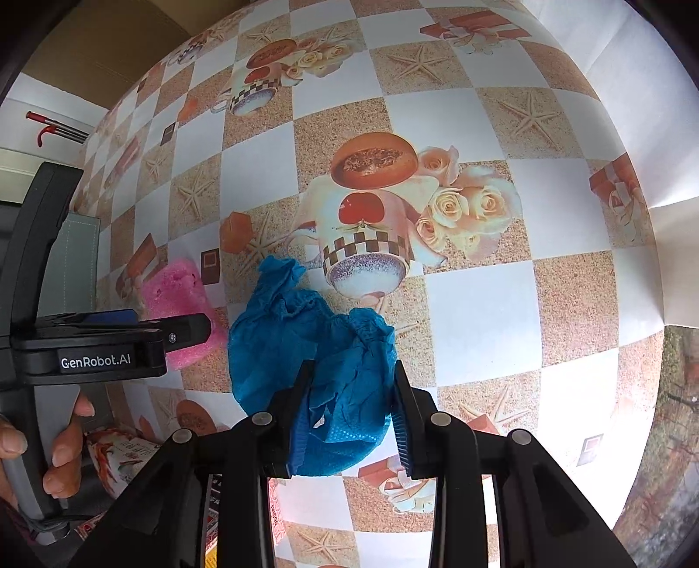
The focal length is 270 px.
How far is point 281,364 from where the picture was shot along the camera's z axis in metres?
0.11

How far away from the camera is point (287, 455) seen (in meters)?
0.06

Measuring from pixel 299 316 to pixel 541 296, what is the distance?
0.13 metres

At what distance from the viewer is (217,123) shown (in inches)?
7.04

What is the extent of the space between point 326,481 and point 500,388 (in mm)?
133

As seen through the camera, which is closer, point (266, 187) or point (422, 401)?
point (422, 401)

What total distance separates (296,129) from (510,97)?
155 millimetres

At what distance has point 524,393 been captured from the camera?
0.13 m

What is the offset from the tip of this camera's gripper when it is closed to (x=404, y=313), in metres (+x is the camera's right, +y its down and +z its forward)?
(0.028, -0.028, 0.017)

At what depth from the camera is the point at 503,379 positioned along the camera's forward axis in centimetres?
13.2

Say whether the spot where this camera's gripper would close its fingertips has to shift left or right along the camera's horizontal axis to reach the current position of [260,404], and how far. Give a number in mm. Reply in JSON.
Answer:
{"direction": "left", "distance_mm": 43}

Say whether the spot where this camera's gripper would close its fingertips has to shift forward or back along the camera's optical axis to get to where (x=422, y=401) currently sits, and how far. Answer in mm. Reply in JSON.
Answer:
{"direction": "back", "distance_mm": 45}

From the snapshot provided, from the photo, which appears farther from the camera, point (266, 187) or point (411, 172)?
point (266, 187)

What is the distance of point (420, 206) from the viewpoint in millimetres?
143

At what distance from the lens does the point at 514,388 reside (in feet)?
0.43

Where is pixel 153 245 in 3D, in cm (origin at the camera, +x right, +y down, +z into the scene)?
(-18.3, -4.9, 19.6)

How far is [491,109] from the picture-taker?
128 mm

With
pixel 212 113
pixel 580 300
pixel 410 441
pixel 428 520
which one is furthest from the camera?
pixel 212 113

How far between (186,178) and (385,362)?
0.719 feet

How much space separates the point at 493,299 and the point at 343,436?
0.341ft

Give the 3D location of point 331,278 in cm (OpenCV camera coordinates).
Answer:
(-1.2, -1.2, 15.5)

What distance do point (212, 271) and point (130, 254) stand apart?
0.14 metres

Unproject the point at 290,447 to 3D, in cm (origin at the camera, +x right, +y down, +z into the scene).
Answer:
(-1.7, 4.1, 6.5)

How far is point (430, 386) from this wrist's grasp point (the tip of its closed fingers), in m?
0.05

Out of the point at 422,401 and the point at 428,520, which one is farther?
the point at 428,520

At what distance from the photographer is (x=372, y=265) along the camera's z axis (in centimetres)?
15.0

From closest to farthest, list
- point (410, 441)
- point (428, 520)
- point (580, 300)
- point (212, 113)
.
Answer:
point (410, 441), point (580, 300), point (428, 520), point (212, 113)
